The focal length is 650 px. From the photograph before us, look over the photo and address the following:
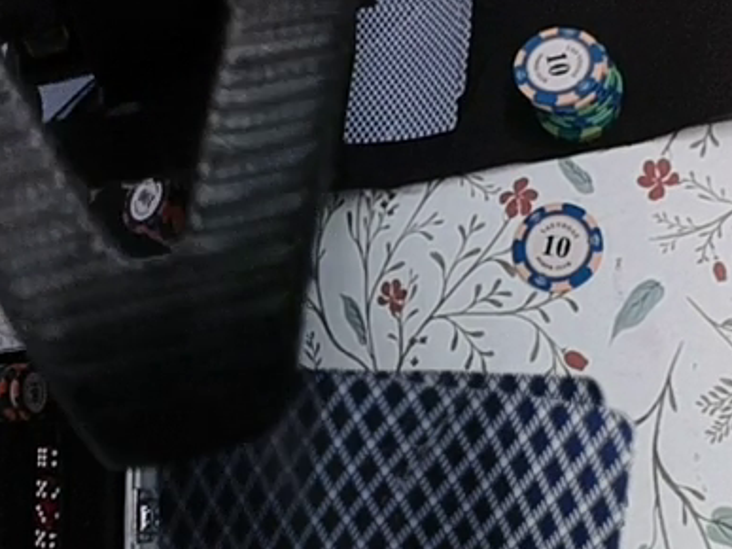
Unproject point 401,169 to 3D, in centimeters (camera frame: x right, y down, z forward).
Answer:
(1.7, -5.1, 31.2)

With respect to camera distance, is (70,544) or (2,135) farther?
(70,544)

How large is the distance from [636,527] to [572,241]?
0.121m

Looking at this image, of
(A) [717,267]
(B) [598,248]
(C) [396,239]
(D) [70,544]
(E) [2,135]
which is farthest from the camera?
(D) [70,544]

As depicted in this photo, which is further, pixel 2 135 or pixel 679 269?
pixel 679 269

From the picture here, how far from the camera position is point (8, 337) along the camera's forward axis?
1.493 feet

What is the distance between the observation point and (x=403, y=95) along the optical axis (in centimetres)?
32.2

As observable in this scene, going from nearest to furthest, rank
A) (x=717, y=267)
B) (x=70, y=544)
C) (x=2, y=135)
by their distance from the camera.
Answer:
(x=2, y=135) < (x=717, y=267) < (x=70, y=544)

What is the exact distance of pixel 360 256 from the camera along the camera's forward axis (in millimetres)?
315

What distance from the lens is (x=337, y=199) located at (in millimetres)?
331

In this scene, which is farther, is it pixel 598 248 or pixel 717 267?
pixel 598 248

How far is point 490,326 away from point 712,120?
5.24 inches

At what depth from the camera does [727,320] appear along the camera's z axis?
225mm

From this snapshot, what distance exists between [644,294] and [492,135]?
0.337 ft

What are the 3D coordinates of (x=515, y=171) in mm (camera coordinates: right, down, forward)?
(68, -48, 288)

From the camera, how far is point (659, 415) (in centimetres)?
22.9

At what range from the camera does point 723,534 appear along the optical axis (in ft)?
0.664

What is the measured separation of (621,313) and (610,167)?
0.216 feet

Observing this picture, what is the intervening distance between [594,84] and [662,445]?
0.487 feet

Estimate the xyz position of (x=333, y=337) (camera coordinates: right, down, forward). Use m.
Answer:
(-0.016, 0.030, 0.310)

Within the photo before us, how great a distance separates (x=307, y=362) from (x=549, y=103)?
16.5 cm

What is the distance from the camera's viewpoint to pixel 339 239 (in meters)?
0.324

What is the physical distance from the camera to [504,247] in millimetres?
281
